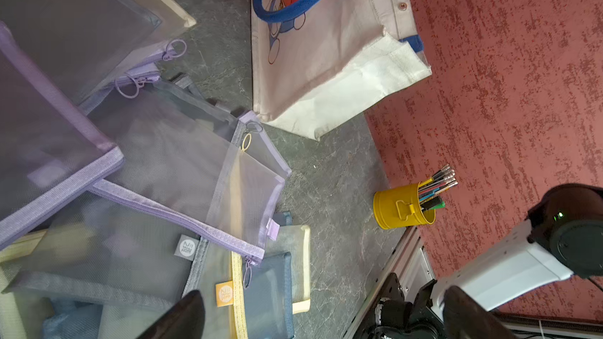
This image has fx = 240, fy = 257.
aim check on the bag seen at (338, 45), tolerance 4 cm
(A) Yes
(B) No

B

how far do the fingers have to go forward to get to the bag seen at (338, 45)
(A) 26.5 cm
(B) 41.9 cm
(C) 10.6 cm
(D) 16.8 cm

A

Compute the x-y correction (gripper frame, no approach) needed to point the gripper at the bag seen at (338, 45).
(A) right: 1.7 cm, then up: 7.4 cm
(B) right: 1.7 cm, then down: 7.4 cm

A

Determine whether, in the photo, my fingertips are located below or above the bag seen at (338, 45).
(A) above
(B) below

B

